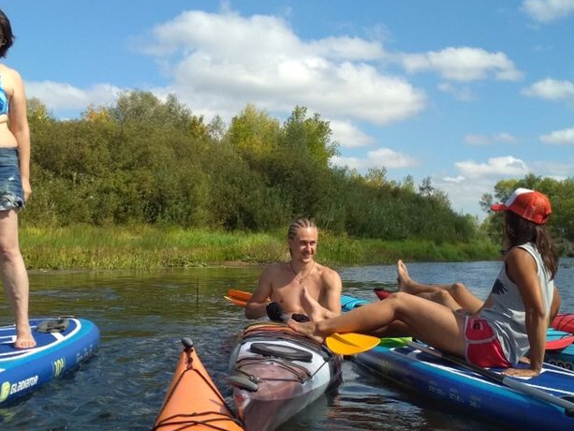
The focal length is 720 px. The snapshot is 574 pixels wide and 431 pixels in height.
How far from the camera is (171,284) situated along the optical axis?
12.9 metres

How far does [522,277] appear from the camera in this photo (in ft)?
14.4

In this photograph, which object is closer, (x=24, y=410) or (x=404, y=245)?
(x=24, y=410)

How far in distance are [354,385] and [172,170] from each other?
20905mm

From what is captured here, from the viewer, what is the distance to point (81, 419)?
430 centimetres

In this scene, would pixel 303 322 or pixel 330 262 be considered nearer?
pixel 303 322

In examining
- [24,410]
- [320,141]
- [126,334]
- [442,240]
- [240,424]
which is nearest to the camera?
[240,424]

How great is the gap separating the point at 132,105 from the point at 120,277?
1697 inches

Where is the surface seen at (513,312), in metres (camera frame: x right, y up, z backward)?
(1.45, -0.62, -4.66)

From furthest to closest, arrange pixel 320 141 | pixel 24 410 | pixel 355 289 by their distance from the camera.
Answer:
pixel 320 141
pixel 355 289
pixel 24 410

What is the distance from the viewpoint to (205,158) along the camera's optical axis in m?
29.0

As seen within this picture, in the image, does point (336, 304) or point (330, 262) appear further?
point (330, 262)

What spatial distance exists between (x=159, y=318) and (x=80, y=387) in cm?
345

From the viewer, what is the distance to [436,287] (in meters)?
6.52

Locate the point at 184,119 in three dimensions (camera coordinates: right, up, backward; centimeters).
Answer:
(-769, 723, -5359)

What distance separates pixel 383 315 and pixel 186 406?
215 cm

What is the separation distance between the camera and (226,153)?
29.9 meters

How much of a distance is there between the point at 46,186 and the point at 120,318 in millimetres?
15712

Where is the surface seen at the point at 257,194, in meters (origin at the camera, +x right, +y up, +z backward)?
(-1.13, 0.82, -27.78)

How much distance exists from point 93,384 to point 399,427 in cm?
216

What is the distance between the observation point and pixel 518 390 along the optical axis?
443 cm

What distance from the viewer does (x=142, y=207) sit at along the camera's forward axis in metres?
24.9

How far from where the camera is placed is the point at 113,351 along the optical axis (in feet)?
20.6
